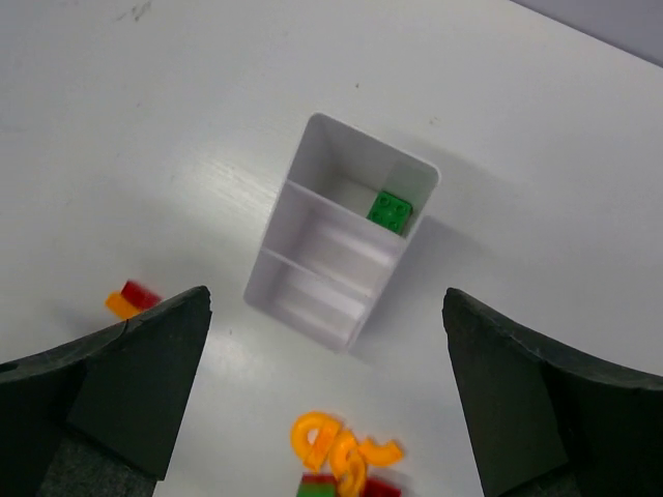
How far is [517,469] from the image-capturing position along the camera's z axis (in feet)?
0.285

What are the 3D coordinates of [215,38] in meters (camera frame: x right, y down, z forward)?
(-0.127, -0.213, 0.414)

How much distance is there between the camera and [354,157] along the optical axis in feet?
1.031

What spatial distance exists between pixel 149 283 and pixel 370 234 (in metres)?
0.222

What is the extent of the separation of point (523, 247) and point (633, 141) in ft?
0.474

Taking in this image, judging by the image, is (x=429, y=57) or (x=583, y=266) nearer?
(x=583, y=266)

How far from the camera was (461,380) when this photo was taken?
12.7 centimetres

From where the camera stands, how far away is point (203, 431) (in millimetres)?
384

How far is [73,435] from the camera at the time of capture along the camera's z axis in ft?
0.243

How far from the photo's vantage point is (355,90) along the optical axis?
40.0cm

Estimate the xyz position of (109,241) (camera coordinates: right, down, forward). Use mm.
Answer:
(-231, -5, 405)

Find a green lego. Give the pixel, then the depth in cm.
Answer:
(391, 210), 36.3 cm

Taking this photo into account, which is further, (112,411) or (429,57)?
(429,57)

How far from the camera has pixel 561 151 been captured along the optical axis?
38.1cm

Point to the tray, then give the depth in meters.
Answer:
[281, 212], 0.302 meters

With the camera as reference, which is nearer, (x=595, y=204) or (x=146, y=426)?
(x=146, y=426)

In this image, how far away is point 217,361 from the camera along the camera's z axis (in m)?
0.388

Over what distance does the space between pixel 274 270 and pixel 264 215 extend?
0.204ft

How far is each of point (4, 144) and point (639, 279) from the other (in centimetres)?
64.1
